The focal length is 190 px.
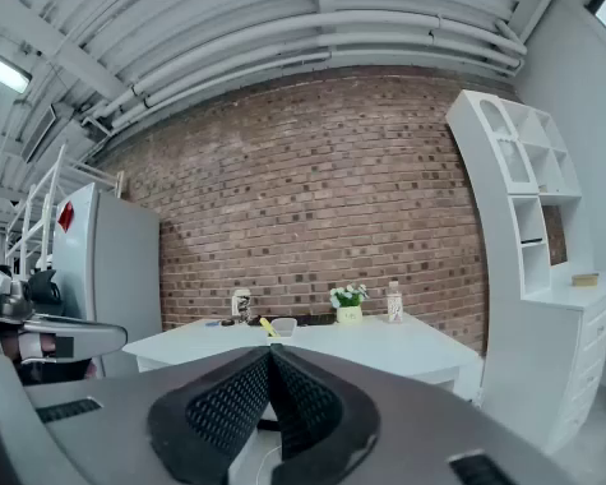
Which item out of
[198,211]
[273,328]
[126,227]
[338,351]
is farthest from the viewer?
[198,211]

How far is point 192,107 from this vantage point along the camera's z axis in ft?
4.328

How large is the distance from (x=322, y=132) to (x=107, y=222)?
4.486 feet

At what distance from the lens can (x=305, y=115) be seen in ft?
3.905

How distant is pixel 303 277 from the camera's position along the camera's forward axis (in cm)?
105.2

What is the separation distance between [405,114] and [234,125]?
119.7 centimetres

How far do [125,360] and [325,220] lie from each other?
136.8cm

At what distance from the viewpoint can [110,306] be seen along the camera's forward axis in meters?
0.654

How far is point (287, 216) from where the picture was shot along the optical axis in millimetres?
1105

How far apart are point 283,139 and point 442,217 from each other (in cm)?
107.1

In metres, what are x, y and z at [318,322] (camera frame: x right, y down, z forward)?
(0.078, 0.373, 0.870)

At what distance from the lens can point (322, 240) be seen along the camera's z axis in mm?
1070

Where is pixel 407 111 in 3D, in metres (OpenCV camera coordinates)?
(0.739, -0.885, 1.133)

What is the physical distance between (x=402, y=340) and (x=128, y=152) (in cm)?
249.8

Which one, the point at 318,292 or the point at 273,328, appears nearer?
the point at 273,328

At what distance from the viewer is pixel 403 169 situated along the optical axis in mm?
1083

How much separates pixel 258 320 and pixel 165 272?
78.7 centimetres

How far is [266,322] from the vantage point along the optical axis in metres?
0.623

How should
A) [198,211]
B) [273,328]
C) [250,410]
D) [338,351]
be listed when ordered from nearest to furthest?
[250,410] → [338,351] → [273,328] → [198,211]

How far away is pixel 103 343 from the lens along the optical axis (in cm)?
10.5

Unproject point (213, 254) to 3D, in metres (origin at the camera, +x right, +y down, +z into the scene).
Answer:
(-0.555, 0.075, 1.115)

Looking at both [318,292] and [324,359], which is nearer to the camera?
[324,359]

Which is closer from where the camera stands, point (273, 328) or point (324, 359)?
point (324, 359)
